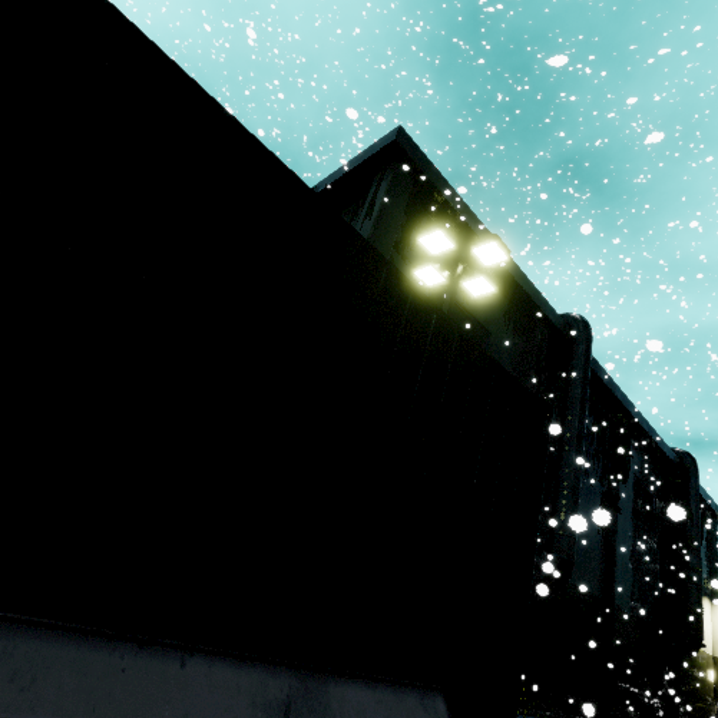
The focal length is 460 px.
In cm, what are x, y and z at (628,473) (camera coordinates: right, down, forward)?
(1497, 628, 2510)

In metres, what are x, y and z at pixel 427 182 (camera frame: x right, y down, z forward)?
(2.41, -6.12, 15.95)

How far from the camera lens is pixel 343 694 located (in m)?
2.27

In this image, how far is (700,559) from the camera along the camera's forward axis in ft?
89.9

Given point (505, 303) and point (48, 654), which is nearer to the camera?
point (48, 654)

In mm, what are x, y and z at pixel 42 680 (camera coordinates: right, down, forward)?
(-1026, 1040, 1479)

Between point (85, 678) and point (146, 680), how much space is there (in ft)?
0.73

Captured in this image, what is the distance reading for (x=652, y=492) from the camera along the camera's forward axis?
2927cm

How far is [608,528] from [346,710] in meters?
25.7

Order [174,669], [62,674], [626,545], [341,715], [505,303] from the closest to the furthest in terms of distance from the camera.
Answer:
1. [62,674]
2. [174,669]
3. [341,715]
4. [505,303]
5. [626,545]

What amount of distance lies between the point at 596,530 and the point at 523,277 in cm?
1360

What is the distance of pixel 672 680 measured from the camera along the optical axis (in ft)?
86.2

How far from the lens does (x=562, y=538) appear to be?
1694 centimetres

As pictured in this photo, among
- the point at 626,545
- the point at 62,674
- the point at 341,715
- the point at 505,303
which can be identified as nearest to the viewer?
the point at 62,674

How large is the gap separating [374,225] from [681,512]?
452 inches

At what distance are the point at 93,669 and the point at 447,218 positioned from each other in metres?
17.3

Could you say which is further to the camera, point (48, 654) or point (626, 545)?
point (626, 545)

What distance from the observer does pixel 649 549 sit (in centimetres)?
2741

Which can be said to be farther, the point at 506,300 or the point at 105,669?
the point at 506,300

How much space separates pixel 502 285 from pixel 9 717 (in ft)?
65.4

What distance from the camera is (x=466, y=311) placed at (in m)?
18.0

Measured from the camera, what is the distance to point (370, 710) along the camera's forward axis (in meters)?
2.33

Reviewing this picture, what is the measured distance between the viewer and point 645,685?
24135 millimetres
